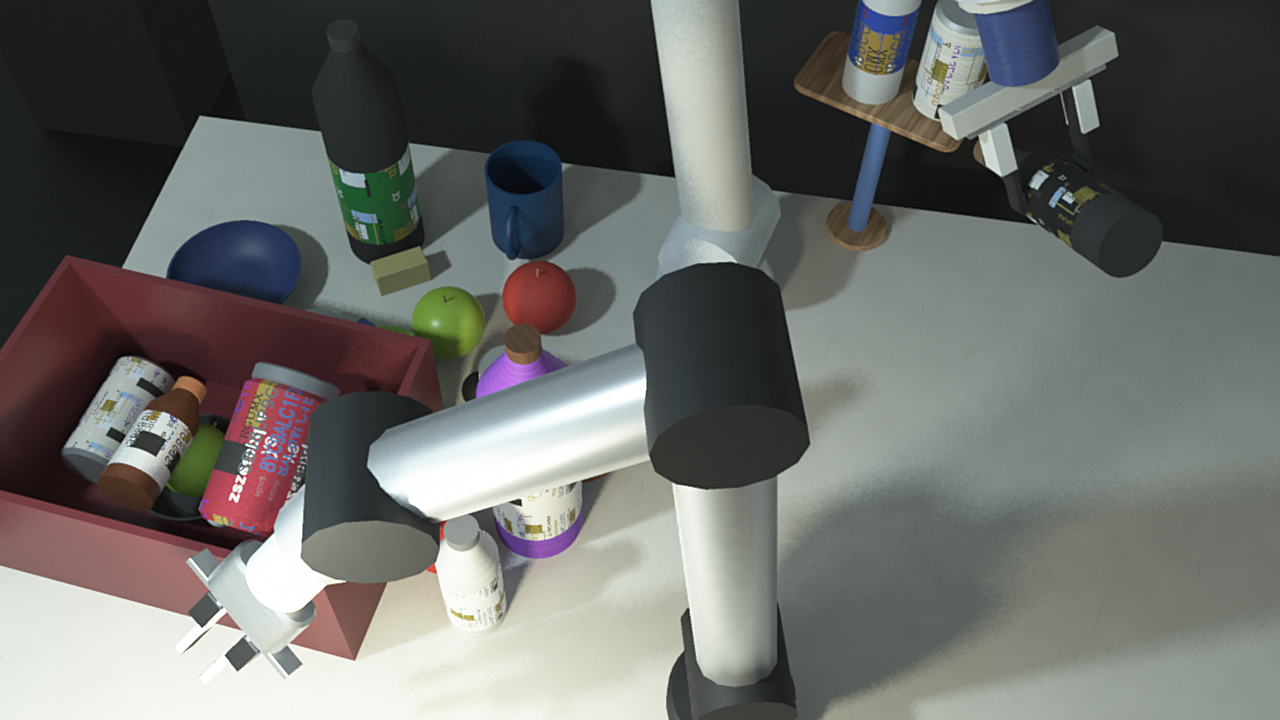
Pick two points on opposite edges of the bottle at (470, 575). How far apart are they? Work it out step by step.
Real span ≈ 5.3 cm
Edges: (440, 581), (500, 571)
Span in pixels = √((500 - 440)² + (581 - 571)²) = 61 px
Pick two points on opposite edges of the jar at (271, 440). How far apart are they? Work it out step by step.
Real span ≈ 14.4 cm
Edges: (239, 528), (298, 371)
Span in pixels = √((298 - 239)² + (528 - 371)²) = 168 px
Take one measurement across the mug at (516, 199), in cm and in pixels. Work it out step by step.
Real span ≈ 8.3 cm
Edges: (488, 201), (562, 198)
Span in pixels = √((562 - 488)² + (201 - 198)²) = 74 px
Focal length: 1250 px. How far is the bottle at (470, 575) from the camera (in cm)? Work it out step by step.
Depth = focal length · real span / span in pixels = 1250 · 5.3 / 61 = 108.6 cm
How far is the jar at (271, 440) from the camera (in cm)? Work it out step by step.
Depth = focal length · real span / span in pixels = 1250 · 14.4 / 168 = 107.1 cm
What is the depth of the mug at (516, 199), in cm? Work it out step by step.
Depth = focal length · real span / span in pixels = 1250 · 8.3 / 74 = 140.2 cm
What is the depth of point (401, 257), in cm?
141.4
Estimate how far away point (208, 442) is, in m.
1.218
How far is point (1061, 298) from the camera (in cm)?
144.6
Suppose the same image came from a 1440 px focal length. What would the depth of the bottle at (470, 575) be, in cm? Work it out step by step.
Depth = focal length · real span / span in pixels = 1440 · 5.3 / 61 = 125.1 cm
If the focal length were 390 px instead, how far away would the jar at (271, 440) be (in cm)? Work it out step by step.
Depth = focal length · real span / span in pixels = 390 · 14.4 / 168 = 33.4 cm
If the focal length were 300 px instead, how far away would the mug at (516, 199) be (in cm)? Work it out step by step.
Depth = focal length · real span / span in pixels = 300 · 8.3 / 74 = 33.6 cm
